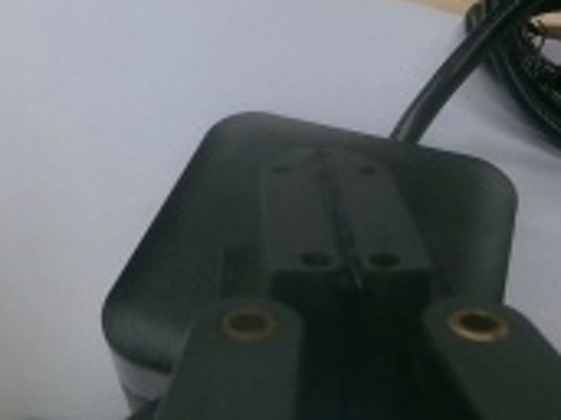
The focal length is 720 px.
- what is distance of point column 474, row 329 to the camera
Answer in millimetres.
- 74 mm.
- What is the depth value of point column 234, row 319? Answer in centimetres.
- 7.3 cm.
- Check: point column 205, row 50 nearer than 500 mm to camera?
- Yep.
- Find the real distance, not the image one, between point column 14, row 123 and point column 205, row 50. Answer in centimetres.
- 7.1 cm.
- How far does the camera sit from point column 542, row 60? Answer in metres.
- 0.219 m.
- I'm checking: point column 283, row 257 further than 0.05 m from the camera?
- Yep.
